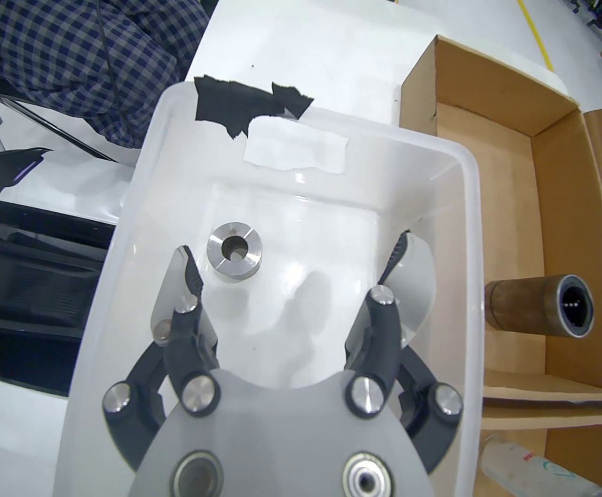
Estimate how far from the lens the white label at [297, 148] is.
=> around 16.0 cm
Estimate how far from the lens point [448, 7] is.
=> around 35.2 cm
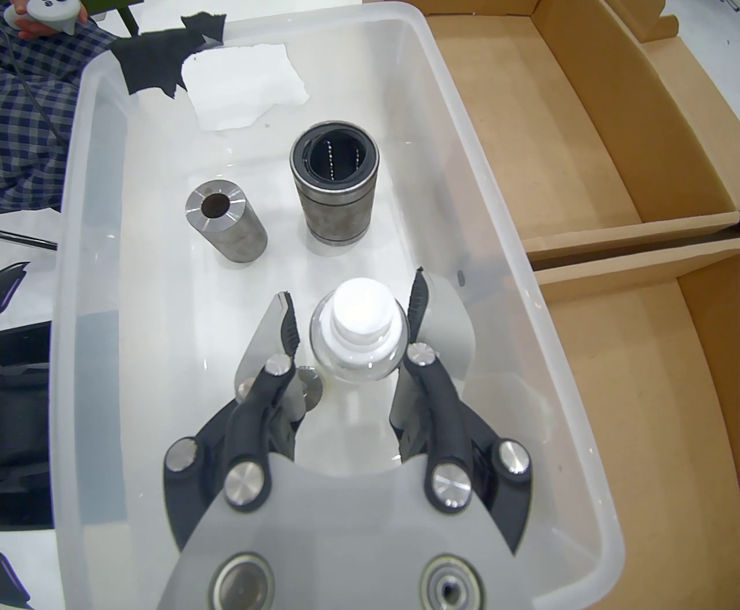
Estimate how far from the lens the plain steel cylinder at [225, 222] is.
=> around 16.8 cm
Estimate how far from the lens the dark linear bearing at [335, 186] is.
=> around 15.3 cm
